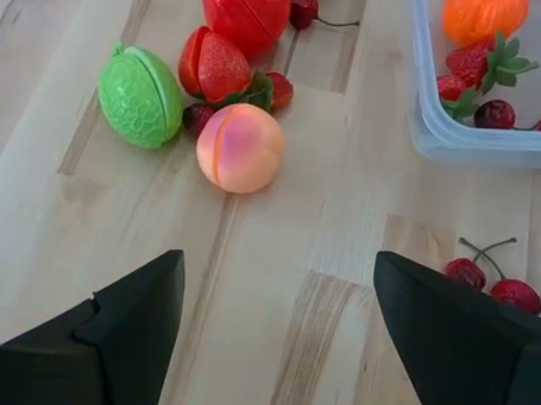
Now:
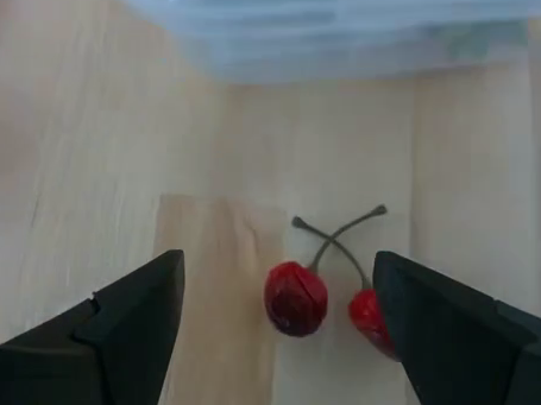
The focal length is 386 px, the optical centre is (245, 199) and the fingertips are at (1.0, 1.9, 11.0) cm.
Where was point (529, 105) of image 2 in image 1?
out of view
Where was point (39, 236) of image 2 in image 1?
[323, 226]
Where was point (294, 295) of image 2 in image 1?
[462, 277]
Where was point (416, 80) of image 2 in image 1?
[535, 172]
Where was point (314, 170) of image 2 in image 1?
[473, 213]
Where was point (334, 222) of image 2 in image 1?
[485, 243]
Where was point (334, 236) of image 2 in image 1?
[484, 251]
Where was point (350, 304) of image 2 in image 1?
[494, 287]
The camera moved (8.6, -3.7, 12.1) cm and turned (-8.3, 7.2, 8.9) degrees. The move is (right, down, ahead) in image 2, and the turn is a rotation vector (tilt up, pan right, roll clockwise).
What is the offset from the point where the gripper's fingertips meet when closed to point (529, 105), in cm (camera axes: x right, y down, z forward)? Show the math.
Match in image 1: out of view, so can't triangulate
Depth by eye ≈ 14.6 cm
Right of the camera ≈ 10.9 cm
Down from the camera ≈ -3.6 cm
From the fingertips = (right, down, depth) − fingertips = (10.9, -3.6, 14.6) − (1.0, 1.9, 11.0) = (9.9, -5.5, 3.6) cm
Between the fingers? no
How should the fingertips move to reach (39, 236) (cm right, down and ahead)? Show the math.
Match in image 1: (323, 226)
Lens distortion: small
Corrected for the turn = (323, 226) rotated by (8.3, -7.2, -8.9) degrees = (273, 162)
Shift in x = 273 − 39 = 234 px
Pixels from centre = 273 − 245 = 28 px
Depth = (focal length × move right − pixels from centre × move ahead) ÷ shift = (386 × 8.6 − 28 × 12.1) ÷ 234 = (3319.6 − 338.8) ÷ 234 = 2980.8 ÷ 234 = 12.7 cm
Right of the camera = (x − centre x) × depth ÷ focal length = (39 − 245) × 12.7 ÷ 386 = -6.8 cm
Down from the camera = (y − centre y) × depth ÷ focal length = (236 − 199) × 12.7 ÷ 386 = 1.2 cm
From the fingertips = (right, down, depth) − fingertips = (-6.8, 1.2, 12.7) − (1.0, 1.9, 11.0) = (-7.8, -0.7, 1.7) cm
Between the fingers? no
